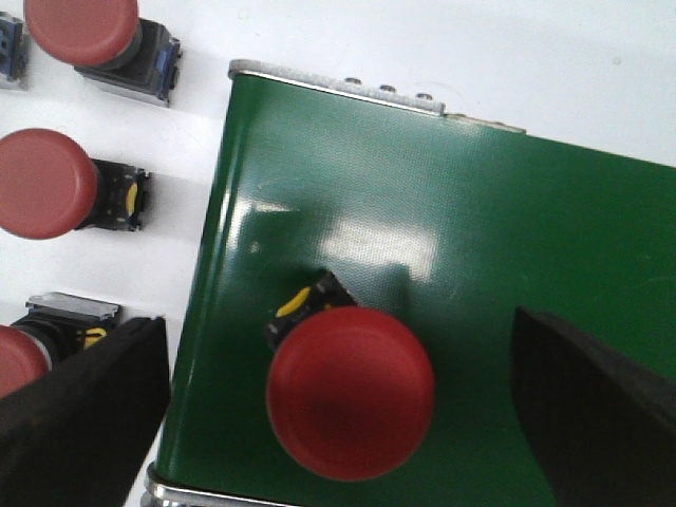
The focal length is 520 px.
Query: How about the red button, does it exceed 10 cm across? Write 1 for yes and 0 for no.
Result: 0
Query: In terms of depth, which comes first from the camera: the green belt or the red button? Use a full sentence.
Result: Comparing how far the green belt and the red button are from the camera, the nearer is the red button.
